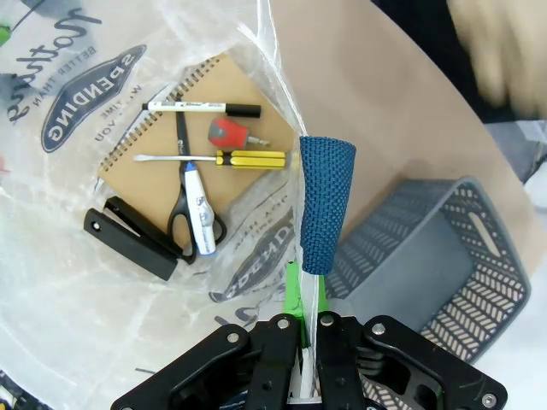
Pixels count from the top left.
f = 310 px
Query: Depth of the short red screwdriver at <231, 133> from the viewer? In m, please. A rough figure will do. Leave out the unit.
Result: 0.20
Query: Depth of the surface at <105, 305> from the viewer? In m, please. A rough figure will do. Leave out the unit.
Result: 0.24
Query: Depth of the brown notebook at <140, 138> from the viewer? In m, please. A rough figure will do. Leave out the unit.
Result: 0.21
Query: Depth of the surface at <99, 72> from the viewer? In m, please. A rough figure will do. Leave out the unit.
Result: 0.20
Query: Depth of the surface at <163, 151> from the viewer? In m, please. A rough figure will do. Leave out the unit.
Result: 0.21
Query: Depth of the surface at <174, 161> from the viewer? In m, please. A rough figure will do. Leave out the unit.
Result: 0.21
